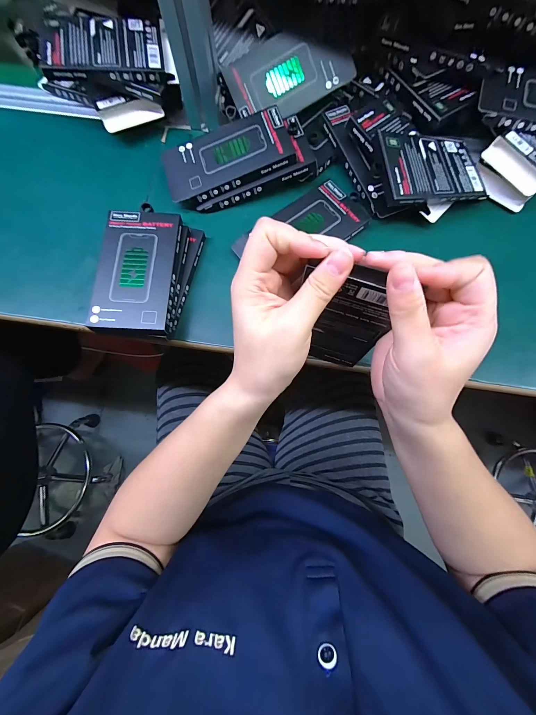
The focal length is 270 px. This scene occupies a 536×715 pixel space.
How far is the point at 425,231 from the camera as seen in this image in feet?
1.130

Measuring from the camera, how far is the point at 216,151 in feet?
1.085

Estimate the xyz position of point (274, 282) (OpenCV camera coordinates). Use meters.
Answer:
(0.005, -0.051, 0.186)

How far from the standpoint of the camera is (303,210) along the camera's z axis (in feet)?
1.083

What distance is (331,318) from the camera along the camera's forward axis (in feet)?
0.746

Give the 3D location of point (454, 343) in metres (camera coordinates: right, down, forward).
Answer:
(0.116, -0.009, 0.171)

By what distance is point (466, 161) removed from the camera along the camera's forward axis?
0.328 metres

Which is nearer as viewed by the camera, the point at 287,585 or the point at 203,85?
the point at 287,585

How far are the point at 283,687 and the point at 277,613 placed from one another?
37 mm

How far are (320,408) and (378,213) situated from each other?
328 mm

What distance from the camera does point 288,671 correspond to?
0.171 m

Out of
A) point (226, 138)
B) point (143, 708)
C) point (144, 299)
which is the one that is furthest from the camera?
point (226, 138)

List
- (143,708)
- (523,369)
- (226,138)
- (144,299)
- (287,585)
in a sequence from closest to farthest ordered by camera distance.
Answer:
(143,708)
(287,585)
(144,299)
(523,369)
(226,138)

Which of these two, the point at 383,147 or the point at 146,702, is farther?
the point at 383,147

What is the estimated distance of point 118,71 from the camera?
0.315 m

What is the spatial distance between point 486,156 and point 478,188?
0.156 ft

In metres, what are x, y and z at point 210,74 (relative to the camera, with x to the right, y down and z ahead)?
(-0.067, -0.329, 0.319)

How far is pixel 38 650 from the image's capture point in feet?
0.599

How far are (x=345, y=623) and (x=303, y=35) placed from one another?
0.586 meters

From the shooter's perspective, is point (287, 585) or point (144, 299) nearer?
point (287, 585)

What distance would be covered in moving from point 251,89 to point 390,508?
623mm

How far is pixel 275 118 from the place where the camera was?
0.324 m

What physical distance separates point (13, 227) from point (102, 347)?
2.157 feet
